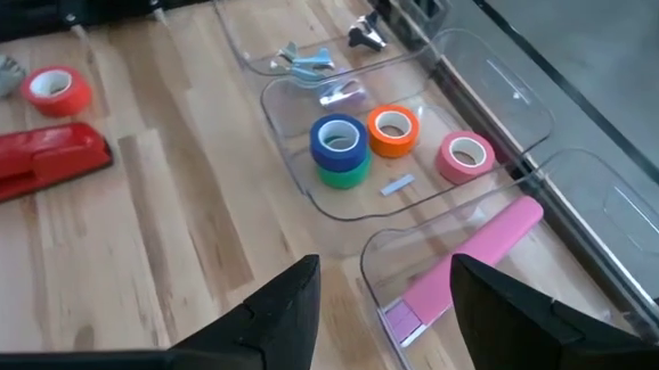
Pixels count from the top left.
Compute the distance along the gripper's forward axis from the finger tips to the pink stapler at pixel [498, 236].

Roughly 196 millimeters.

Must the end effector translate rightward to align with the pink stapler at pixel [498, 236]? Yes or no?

yes

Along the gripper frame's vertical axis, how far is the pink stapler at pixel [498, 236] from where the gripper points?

Down: 82 millimeters.

